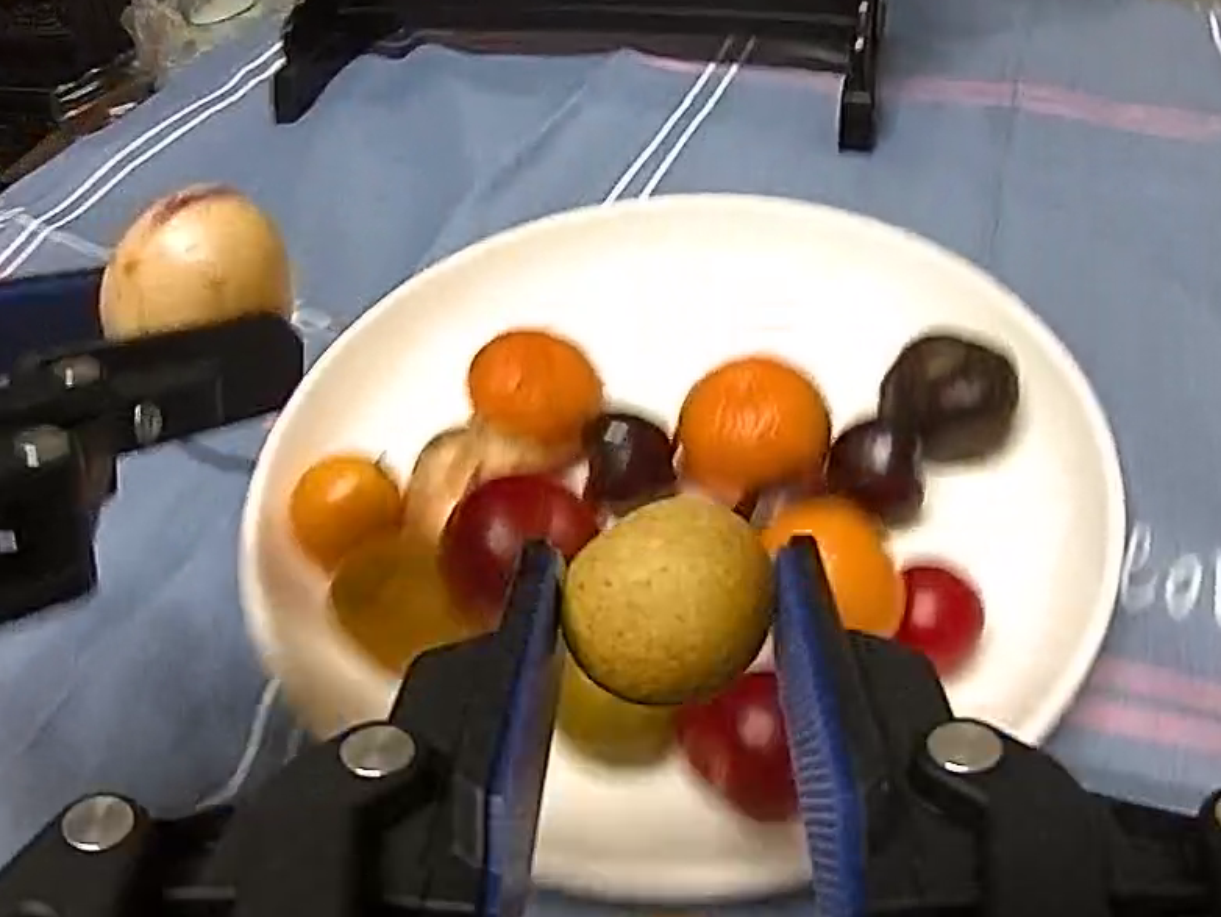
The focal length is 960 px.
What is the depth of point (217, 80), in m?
0.572
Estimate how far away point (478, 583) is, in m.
0.226
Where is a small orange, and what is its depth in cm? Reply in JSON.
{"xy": [864, 585], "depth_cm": 20.9}
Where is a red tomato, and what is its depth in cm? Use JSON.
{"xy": [734, 739], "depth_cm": 19.8}
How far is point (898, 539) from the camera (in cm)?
27.6
